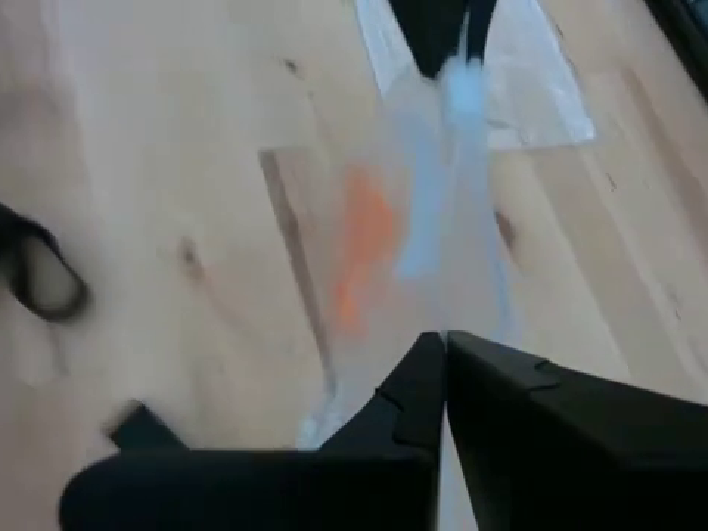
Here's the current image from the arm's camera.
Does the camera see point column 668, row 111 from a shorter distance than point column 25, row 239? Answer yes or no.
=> No
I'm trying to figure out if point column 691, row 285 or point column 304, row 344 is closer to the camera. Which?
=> point column 304, row 344
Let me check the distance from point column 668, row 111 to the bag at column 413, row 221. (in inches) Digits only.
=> 10
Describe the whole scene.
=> Black gripper fingers reach in from the bottom over a light wooden surface. Beyond them is a blurry, translucent plastic item with orange and light blue areas, held or touched by another black tip at the top, with a whitish plastic piece behind it. A black loop is at the left edge, and another dark object is in the top right corner.
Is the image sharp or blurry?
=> Blurry
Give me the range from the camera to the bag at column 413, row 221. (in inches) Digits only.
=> 11
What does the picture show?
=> A blurry wrist-camera view of black gripper fingers above a wooden surface, with a translucent plastic item showing orange and light blue.
